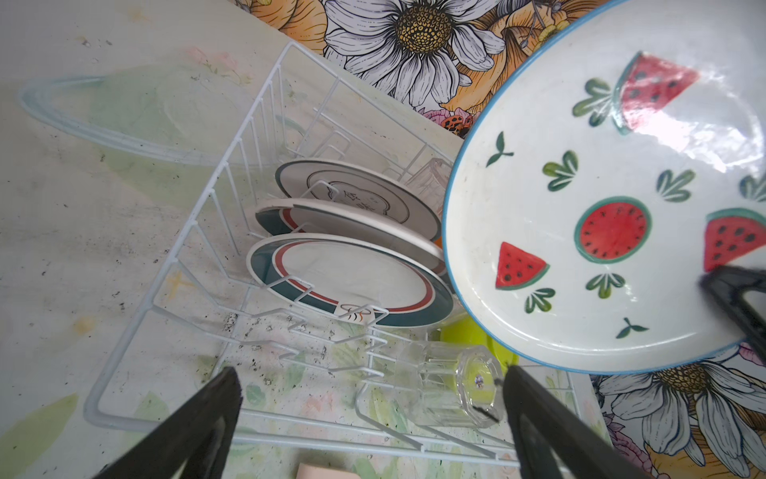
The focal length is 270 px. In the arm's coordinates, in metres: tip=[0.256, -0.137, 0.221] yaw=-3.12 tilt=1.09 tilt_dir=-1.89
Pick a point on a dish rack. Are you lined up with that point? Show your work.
Dish rack: pixel (312, 115)
Spot straight below the gripper: (246, 395)
Offset right in the picture ≈ 0.020 m
Offset up in the picture ≈ 0.366 m
Picture right, in the arm's axes = (cos(yaw), sin(yaw)) = (cos(-3.12), sin(-3.12)) = (-1.000, -0.022)
Picture up, in the arm's axes = (-sin(yaw), cos(yaw)) = (0.022, -1.000)
Move = offset right × picture right + offset up × picture up = 0.020 × (-1.000, -0.022) + 0.366 × (0.022, -1.000) = (-0.012, -0.366) m
Target = tip + move = (0.256, -0.137) + (-0.012, -0.366) = (0.244, -0.503) m
Length of the move = √((-0.012)² + (-0.366)²) = 0.366 m
Lined up (within 0.02 m)? 0.366 ≥ 0.02, so no
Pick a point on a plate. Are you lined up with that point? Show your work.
Plate: pixel (607, 188)
Spot straight below the gripper: (246, 395)
Offset right in the picture ≈ 0.120 m
Offset up in the picture ≈ 0.091 m
Picture right, in the arm's axes = (cos(yaw), sin(yaw)) = (cos(-3.12), sin(-3.12)) = (-1.000, -0.022)
Picture up, in the arm's axes = (-sin(yaw), cos(yaw)) = (0.022, -1.000)
Move = offset right × picture right + offset up × picture up = 0.120 × (-1.000, -0.022) + 0.091 × (0.022, -1.000) = (-0.118, -0.094) m
Target = tip + move = (0.256, -0.137) + (-0.118, -0.094) = (0.138, -0.231) m
Length of the move = √((-0.118)² + (-0.094)²) = 0.151 m
Lined up (within 0.02 m)? 0.151 ≥ 0.02, so no
